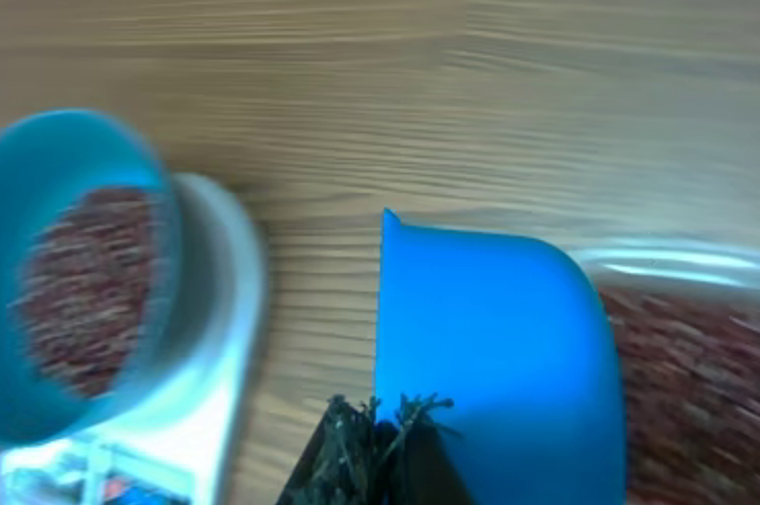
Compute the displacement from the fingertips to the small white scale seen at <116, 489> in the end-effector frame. left by 16.0cm, then down by 23.6cm, then forward by 20.0cm
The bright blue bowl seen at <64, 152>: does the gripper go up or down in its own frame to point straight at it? down
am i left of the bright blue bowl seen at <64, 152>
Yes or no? no
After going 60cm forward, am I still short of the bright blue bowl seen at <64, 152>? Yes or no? no
